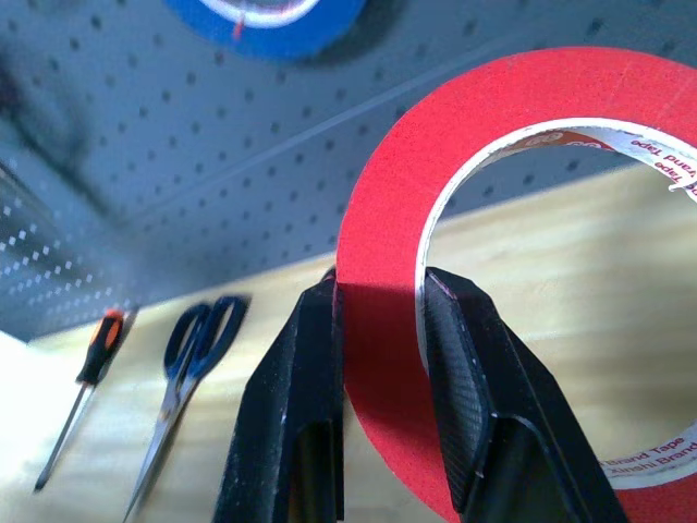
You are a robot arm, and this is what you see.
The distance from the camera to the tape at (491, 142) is 10 cm.
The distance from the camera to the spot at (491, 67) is 10 cm.
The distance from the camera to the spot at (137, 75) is 25 cm.
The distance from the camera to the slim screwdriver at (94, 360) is 45 cm.
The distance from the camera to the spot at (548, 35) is 20 cm.
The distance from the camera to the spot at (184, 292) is 44 cm.
